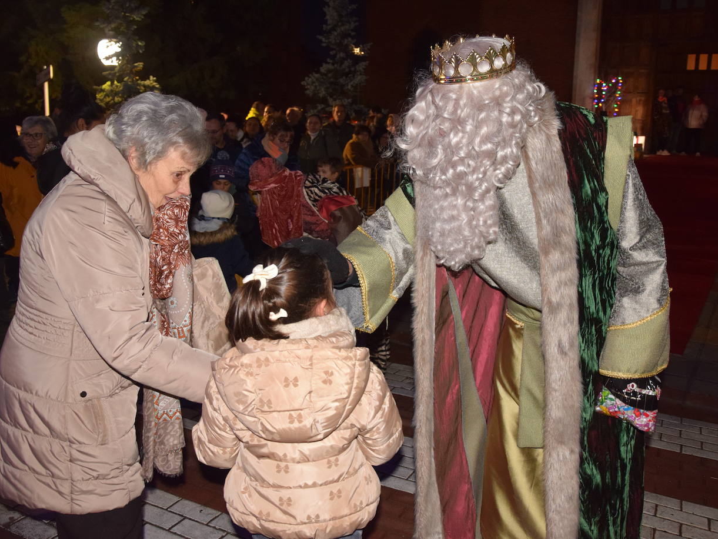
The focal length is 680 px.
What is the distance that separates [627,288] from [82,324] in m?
1.84

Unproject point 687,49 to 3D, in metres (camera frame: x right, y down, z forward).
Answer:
(9.52, -6.38, 19.42)

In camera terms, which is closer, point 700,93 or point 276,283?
point 276,283

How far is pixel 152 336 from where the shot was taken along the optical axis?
2.21 meters

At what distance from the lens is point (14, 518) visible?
12.0 feet

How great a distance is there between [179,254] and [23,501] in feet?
3.71

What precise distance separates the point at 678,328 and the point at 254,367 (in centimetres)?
622

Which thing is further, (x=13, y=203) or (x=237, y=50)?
(x=237, y=50)

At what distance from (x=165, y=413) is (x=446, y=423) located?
1.16m

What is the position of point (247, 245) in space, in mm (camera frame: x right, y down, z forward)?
(-1303, -285, 7951)

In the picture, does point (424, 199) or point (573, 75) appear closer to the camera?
point (424, 199)

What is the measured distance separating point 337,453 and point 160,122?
130cm

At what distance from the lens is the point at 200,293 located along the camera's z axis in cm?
313

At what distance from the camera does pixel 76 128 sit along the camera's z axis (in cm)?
585

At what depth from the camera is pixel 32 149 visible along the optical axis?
270 inches

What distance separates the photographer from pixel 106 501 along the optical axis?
2.27 metres

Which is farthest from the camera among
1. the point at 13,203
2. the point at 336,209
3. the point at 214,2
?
the point at 214,2

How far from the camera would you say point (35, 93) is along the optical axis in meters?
24.5

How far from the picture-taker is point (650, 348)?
2.36m

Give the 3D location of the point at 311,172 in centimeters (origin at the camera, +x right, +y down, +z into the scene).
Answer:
(-79, -160, 1126)

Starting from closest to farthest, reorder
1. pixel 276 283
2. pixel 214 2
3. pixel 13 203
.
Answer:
pixel 276 283, pixel 13 203, pixel 214 2

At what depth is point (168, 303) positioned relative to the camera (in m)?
2.95

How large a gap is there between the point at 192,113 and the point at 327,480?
54.5 inches
